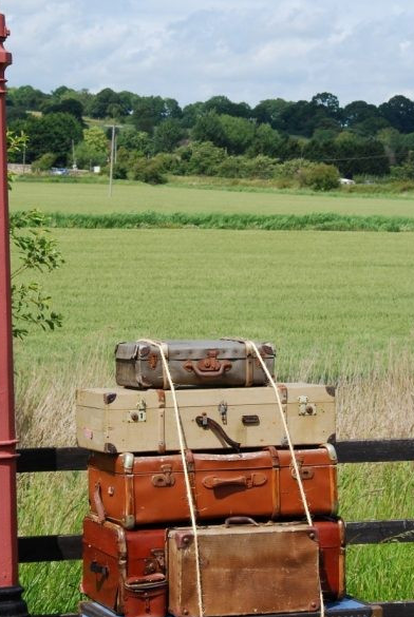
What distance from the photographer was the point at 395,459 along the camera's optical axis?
7.01m

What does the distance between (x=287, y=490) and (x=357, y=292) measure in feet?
105

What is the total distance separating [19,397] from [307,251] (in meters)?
42.4

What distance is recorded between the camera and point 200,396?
6.04 metres

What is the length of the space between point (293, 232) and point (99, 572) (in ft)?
200

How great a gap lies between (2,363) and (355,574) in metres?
2.55

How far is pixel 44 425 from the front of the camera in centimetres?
1209

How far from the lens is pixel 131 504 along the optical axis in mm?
5849

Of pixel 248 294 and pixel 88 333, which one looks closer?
pixel 88 333

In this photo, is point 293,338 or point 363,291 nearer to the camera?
point 293,338

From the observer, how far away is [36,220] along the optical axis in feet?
34.7

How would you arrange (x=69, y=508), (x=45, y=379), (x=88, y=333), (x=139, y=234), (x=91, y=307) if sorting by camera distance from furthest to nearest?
(x=139, y=234), (x=91, y=307), (x=88, y=333), (x=45, y=379), (x=69, y=508)

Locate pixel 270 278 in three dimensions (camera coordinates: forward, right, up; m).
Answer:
(41.69, 1.98, 0.92)

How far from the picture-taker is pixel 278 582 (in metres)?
5.91

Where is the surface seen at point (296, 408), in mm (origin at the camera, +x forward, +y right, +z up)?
(6197, 409, -459)

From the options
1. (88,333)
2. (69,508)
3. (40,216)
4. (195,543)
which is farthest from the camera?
(88,333)

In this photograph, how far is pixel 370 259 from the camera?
165ft

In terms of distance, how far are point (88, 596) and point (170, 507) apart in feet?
2.40

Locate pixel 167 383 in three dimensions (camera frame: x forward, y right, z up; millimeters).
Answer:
(6087, -178, -337)

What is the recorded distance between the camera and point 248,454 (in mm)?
6079

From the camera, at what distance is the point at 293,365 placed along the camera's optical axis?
20.5 m

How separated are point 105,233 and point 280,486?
5467 centimetres

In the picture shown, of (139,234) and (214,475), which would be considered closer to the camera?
(214,475)
